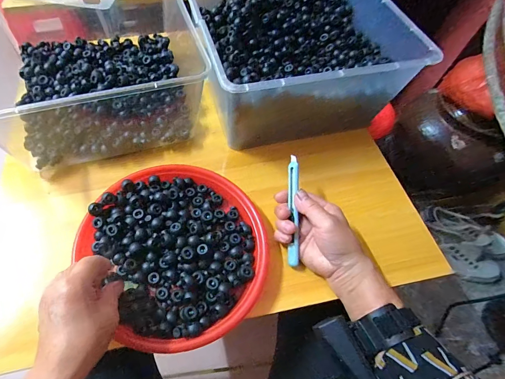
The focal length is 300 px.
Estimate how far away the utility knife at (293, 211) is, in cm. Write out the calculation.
Opposite edges: (293, 155), (293, 267)
Real size across the line of sight ≈ 14.6 cm
Size in pixels = 267 − 155 = 112 px
Distance = focal length × real size / size in pixels = 300 × 14.6 / 112 = 39.1 cm
